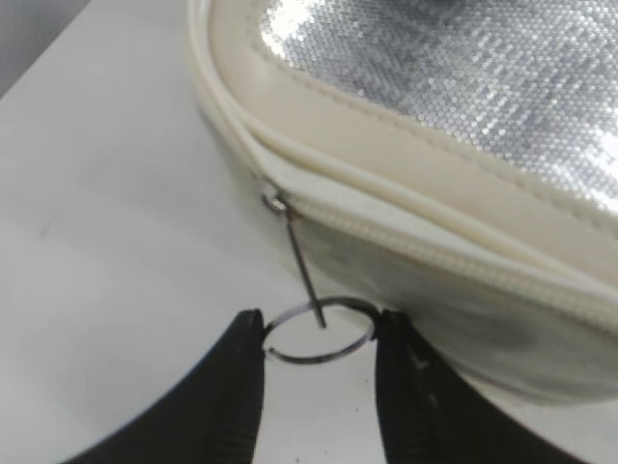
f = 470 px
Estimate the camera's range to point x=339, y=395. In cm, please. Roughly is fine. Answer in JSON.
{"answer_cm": 17}
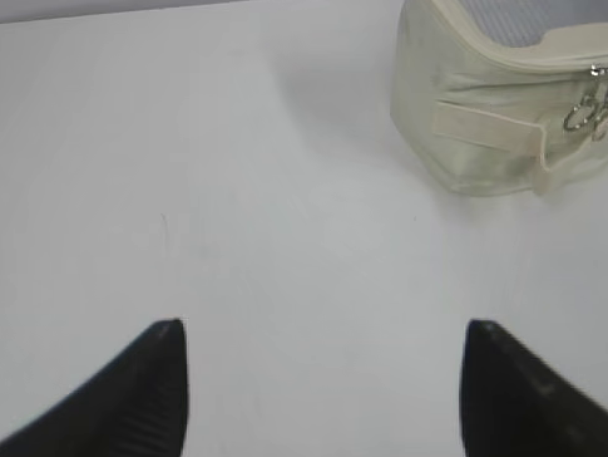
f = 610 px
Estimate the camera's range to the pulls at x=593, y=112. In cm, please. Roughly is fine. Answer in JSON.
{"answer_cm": 40}
